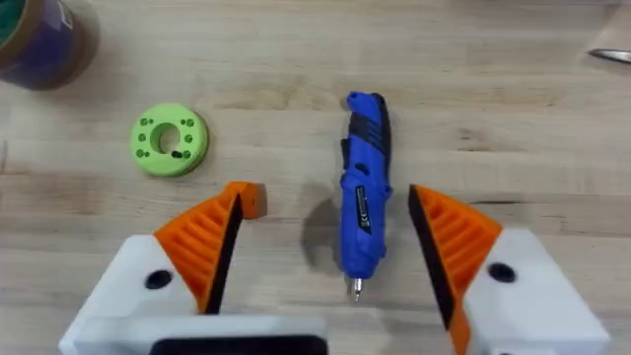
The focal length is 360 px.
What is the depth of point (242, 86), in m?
0.45
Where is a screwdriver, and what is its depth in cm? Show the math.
Location: (367, 144)
Edges: (366, 94), (366, 279)
Apparent size = 279 - 94 = 185 px
Actual size ≈ 19.8 cm
Distance from the camera = focal length * actual size / apparent size = 360 * 19.8 / 185 = 38.5 cm
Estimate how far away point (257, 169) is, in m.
0.43
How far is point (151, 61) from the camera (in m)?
0.46
